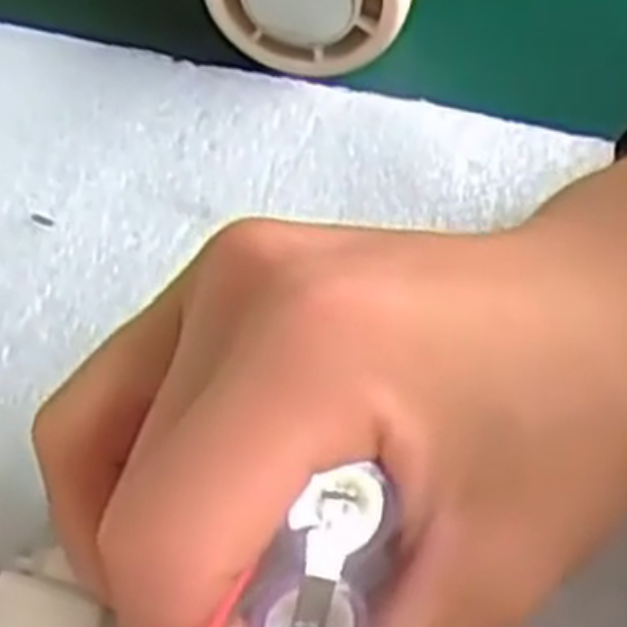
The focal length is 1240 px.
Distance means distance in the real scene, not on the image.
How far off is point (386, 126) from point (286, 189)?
1.28 inches

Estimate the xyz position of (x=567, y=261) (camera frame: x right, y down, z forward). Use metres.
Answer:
(0.044, -0.009, 0.214)

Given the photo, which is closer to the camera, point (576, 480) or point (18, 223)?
point (576, 480)

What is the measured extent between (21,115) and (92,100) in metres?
0.019

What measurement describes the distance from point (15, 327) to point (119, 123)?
0.069 metres

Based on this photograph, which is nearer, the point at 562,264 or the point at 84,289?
the point at 562,264

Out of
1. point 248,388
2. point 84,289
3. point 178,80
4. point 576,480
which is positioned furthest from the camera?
point 178,80

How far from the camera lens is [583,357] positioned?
198 millimetres

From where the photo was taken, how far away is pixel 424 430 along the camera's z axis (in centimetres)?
17.8

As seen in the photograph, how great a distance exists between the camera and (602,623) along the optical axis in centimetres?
23.9

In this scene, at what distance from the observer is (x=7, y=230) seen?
0.958 feet

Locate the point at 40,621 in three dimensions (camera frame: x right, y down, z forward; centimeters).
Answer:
(-4.4, 5.0, 20.2)

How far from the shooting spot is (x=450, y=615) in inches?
7.43

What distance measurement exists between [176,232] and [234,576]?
0.142m

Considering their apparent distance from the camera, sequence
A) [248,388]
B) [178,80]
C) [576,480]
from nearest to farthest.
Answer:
1. [248,388]
2. [576,480]
3. [178,80]

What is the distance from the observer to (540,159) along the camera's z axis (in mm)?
314

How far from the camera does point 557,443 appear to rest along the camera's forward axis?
0.632 feet

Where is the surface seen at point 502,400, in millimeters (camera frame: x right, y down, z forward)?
(28, 13, 186)

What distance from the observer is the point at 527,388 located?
0.622 feet

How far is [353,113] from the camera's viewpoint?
320 mm

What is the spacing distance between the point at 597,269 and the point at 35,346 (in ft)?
0.411
